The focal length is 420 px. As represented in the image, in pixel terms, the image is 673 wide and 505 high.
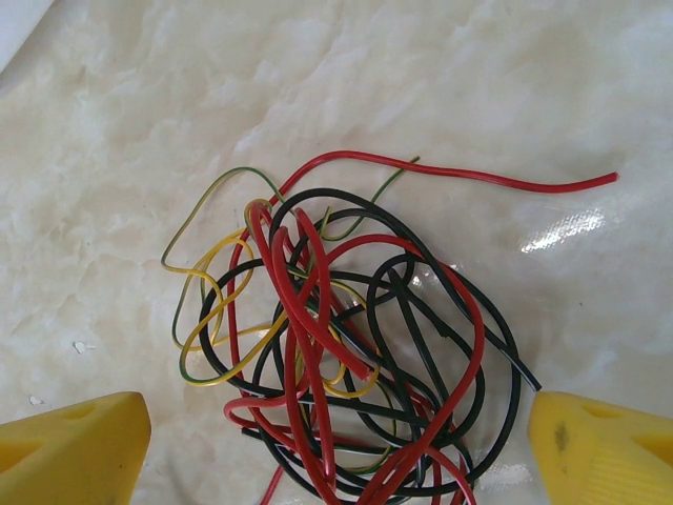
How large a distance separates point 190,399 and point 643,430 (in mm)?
195

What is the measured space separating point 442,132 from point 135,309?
180 millimetres

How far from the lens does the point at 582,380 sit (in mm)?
157

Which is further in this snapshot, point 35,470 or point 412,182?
point 412,182

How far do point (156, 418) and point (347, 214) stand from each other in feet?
0.49

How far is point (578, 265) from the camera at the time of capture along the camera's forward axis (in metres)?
0.16

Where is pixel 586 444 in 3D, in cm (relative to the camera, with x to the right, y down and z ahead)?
(4.6, 3.4, 7.5)

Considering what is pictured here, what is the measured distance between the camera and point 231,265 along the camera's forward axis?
19.9 cm

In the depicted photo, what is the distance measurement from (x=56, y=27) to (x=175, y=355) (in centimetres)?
20.1

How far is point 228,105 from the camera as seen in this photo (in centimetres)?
20.2

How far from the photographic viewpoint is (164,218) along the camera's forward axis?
21.6 centimetres

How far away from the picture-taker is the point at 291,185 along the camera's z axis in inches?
7.58

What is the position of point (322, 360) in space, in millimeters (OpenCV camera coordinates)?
(-7, 47, 190)

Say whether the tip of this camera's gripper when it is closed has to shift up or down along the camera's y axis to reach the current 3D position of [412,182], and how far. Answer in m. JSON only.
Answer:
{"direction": "up", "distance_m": 0.067}

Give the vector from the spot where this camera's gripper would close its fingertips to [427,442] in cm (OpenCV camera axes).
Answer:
(2.8, 2.3, 3.7)

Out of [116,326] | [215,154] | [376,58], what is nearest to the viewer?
[376,58]

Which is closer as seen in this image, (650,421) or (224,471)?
(650,421)

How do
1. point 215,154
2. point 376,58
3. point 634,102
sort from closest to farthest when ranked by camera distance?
point 634,102, point 376,58, point 215,154

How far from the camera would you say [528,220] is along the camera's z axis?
162mm

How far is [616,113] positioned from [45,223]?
0.959ft

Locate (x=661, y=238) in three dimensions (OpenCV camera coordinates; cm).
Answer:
(11.8, -0.7, 14.8)

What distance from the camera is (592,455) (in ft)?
0.24

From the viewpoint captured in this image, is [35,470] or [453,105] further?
[453,105]

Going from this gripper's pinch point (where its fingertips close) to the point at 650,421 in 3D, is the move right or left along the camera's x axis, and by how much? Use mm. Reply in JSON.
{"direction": "right", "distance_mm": 56}

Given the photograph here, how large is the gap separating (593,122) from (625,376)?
0.10m

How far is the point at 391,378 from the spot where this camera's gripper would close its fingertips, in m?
0.09

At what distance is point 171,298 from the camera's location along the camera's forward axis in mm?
215
